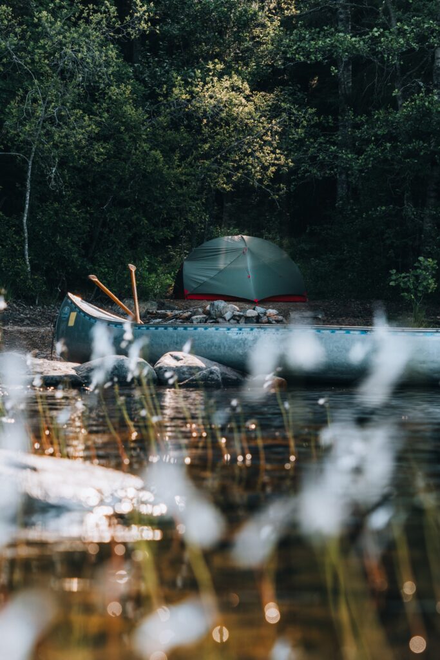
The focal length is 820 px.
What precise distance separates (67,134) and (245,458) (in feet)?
47.8

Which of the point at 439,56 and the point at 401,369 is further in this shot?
the point at 439,56

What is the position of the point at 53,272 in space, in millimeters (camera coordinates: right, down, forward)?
(-4319, -1476, 21281)

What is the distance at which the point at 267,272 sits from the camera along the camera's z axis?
2178cm

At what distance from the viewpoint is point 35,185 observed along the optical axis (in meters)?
21.0

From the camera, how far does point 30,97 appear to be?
19.3 m

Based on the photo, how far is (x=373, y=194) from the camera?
2175 centimetres

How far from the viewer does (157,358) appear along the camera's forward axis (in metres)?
13.0

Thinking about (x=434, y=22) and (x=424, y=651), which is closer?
(x=424, y=651)

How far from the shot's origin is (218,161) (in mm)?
23844

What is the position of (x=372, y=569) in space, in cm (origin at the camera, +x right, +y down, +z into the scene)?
(77, 120, 412)

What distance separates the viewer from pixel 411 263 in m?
21.4

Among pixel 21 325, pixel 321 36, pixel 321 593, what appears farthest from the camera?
pixel 321 36

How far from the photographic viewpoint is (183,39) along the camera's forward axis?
25.2 meters

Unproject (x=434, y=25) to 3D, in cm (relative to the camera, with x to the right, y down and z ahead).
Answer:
(492, -699, 1888)

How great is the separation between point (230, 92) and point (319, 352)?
1230 centimetres

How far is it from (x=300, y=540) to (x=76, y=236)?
56.5 feet

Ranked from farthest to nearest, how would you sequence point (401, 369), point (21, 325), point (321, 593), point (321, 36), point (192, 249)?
point (192, 249)
point (321, 36)
point (21, 325)
point (401, 369)
point (321, 593)

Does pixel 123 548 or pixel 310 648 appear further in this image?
pixel 123 548

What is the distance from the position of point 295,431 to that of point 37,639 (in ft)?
16.1

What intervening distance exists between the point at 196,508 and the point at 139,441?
2268mm

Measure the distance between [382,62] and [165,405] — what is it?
17437 mm

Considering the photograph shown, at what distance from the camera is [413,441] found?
7434 mm
